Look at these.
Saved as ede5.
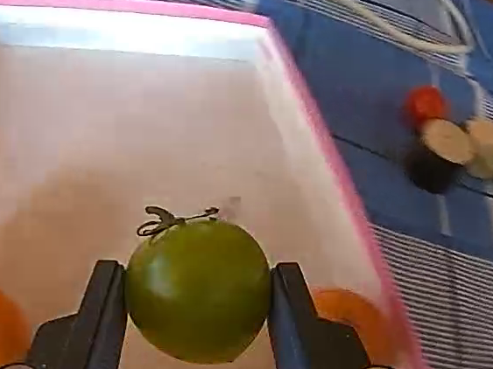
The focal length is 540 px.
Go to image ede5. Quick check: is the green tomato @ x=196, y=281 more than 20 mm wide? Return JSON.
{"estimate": true}
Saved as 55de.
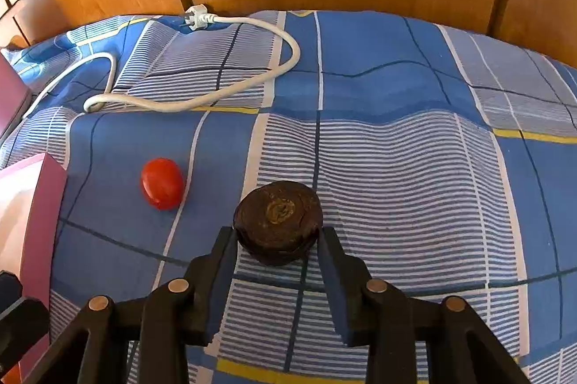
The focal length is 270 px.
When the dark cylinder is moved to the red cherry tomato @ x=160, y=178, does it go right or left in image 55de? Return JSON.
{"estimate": "left"}
